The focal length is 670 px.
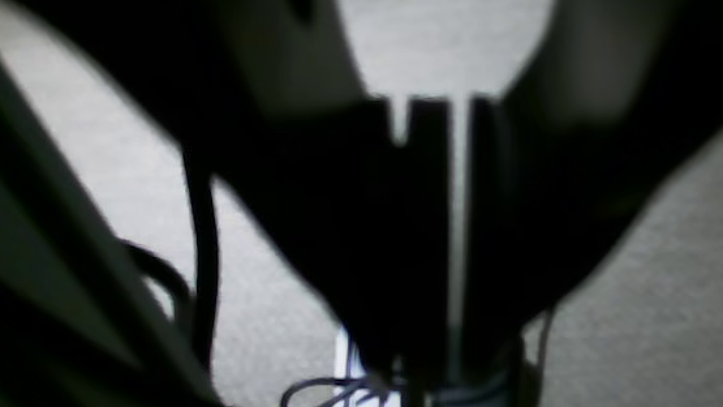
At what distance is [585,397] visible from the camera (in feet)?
2.129

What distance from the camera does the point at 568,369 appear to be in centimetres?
67.7

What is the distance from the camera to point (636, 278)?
74.0 centimetres

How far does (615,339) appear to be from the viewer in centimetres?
68.9

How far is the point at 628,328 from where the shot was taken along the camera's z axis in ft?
2.282

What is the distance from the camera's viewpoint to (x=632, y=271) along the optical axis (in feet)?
2.460

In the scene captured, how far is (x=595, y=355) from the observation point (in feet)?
2.231

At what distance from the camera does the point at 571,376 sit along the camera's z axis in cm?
66.9
